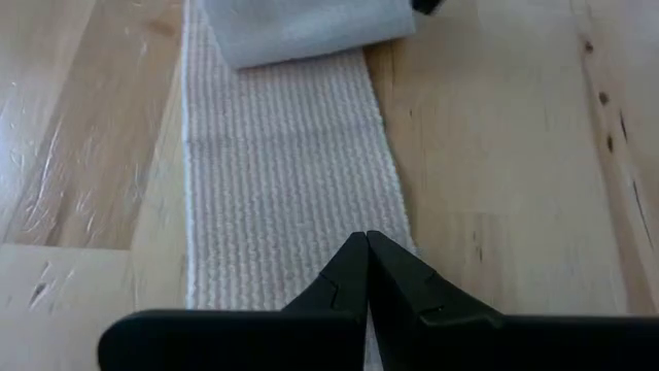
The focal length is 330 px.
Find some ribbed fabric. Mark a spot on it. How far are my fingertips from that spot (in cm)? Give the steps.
Where the fingertips would meet: pixel (363, 246), depth ≈ 11.0 cm
Ribbed fabric: pixel (291, 180), depth ≈ 12.1 cm
Forward = object depth − fingertip depth = 12.1 − 11.0 = 1.1 cm
Right of the fingertips ≈ -2.5 cm
Down from the fingertips ≈ -2.2 cm
Total distance = √(forward² + right² + down²) = √(1.1² + (-2.5)² + (-2.2)²) = 3.5 cm
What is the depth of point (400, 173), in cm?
12.4
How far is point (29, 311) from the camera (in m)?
0.105
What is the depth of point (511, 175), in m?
0.125
